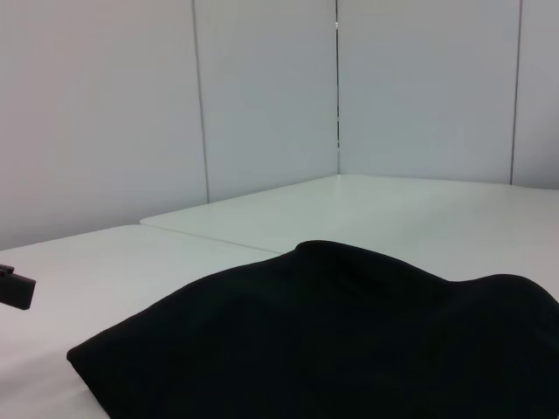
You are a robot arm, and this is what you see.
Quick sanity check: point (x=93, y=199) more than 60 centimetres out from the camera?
Yep.
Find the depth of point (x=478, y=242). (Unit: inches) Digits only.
25.3
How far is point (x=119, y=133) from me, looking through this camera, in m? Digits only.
0.873
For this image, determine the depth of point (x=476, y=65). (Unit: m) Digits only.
1.010
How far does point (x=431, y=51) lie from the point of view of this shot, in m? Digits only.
1.060
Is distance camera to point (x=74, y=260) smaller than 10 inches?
Nope.
